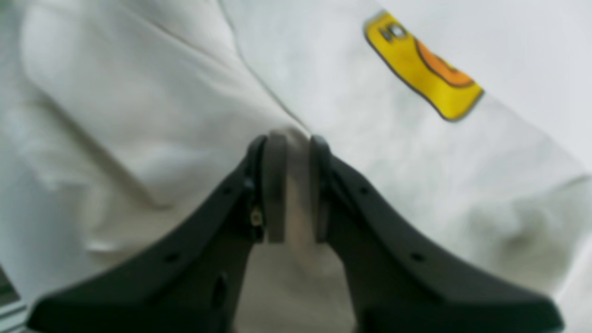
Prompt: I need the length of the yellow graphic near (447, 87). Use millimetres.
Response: That's around 79 mm.

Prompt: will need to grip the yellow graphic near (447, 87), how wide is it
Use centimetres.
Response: Somewhere near 2.4 cm.

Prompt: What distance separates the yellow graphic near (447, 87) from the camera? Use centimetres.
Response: 14.9 cm from the camera.

